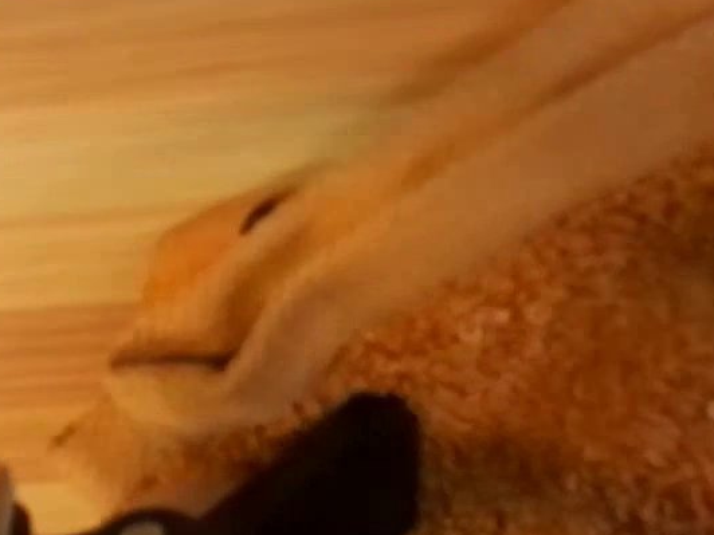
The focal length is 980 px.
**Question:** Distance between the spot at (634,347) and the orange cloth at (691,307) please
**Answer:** 0.009 metres

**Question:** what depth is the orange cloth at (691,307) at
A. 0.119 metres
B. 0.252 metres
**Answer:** A.

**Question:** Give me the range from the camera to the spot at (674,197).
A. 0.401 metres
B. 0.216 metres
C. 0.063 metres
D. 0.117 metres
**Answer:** D.

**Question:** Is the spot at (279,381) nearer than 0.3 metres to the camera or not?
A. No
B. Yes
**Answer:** B.

